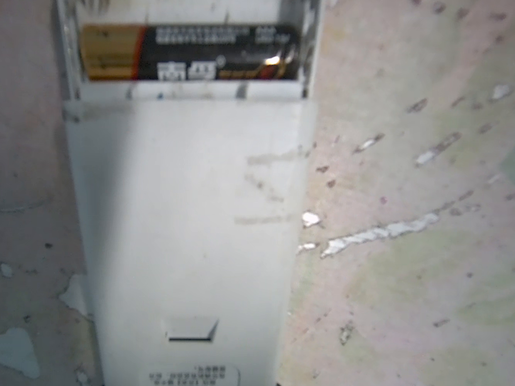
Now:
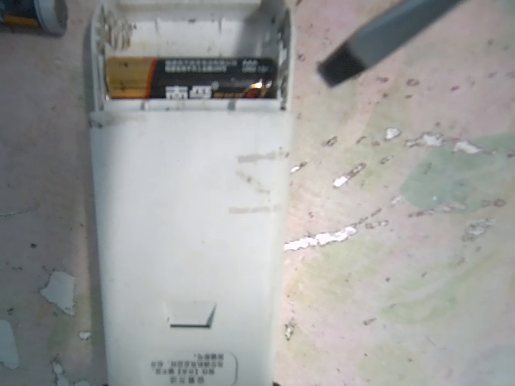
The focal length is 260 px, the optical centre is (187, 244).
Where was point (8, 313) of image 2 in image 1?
[25, 321]
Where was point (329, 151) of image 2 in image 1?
[415, 119]
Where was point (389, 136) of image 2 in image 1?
[496, 96]
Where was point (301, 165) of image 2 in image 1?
[376, 138]
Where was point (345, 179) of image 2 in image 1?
[431, 154]
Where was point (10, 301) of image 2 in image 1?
[26, 307]
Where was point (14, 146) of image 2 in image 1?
[18, 126]
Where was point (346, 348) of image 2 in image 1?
[410, 352]
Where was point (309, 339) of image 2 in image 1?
[368, 342]
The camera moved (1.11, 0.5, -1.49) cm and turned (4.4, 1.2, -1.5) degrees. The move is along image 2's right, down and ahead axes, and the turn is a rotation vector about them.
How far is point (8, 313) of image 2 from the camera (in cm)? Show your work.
In image 1: (25, 321)
Lens distortion: small, but non-square pixels can throw off triangulation
Depth by eye ~ 10.2 cm
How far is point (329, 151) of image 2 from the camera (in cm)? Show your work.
In image 1: (415, 119)
Lens distortion: small, but non-square pixels can throw off triangulation
Depth by eye ~ 8.5 cm
